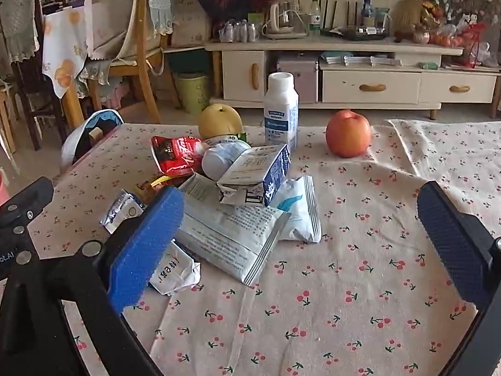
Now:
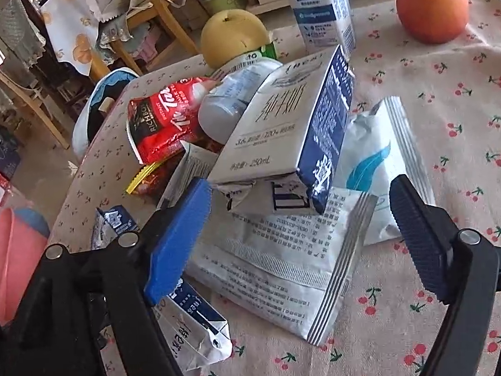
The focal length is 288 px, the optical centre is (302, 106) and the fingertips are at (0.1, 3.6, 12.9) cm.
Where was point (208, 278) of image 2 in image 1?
[192, 240]
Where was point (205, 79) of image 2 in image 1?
[202, 141]
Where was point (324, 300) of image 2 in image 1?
[256, 260]
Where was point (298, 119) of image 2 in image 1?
[263, 167]
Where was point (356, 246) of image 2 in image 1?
[277, 236]
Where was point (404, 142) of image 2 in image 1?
[310, 197]
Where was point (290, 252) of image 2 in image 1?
[244, 231]
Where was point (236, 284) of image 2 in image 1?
[210, 244]
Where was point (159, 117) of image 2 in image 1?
[176, 152]
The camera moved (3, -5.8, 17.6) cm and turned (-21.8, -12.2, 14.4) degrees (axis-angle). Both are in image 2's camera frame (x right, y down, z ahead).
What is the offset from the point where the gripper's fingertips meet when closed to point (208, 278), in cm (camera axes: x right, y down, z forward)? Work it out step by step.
Match in image 1: (192, 240)
Lens distortion: noticeable, but triangulation still works here
Corrected for the turn = (192, 240) rotated by (21.8, 12.2, -14.4) degrees = (284, 132)
Shift in y = 132 − 278 = -146 px
Pixels from centre = 132 − 106 = 26 px
Depth = (focal length × move down − pixels from centre × move ahead) / shift = (288 × (-5.8) − 26 × 17.6) / (-146) = (-1670.4 − 457.6) / (-146) = -2128 / (-146) = 14.6 cm
Right of the camera ≈ -5.8 cm
Down from the camera ≈ 10.5 cm
From the fingertips = (right, down, depth) − fingertips = (-5.8, 10.5, 14.6) − (0.1, 3.6, 12.9) = (-5.9, 6.9, 1.7) cm
Would the fingertips close on that exact spot? no
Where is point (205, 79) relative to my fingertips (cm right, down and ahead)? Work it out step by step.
Match in image 1: (202, 141)
Lens distortion: small
Corrected for the turn = (202, 141) rotated by (21.8, 12.2, -14.4) degrees = (264, 47)
Shift in x = 264 − 205 = 59 px
Pixels from centre = 264 − 302 = -38 px
Depth = (focal length × move right − pixels from centre × move ahead) / shift = (288 × 3 − (-38) × 17.6) / 59 = (864 − (-668.8)) / 59 = 1532.8 / 59 = 26.0 cm
Right of the camera ≈ -9.1 cm
Down from the camera ≈ -2.5 cm
From the fingertips = (right, down, depth) − fingertips = (-9.1, -2.5, 26.0) − (0.1, 3.6, 12.9) = (-9.2, -6.1, 13.1) cm
Would the fingertips close on that exact spot? no
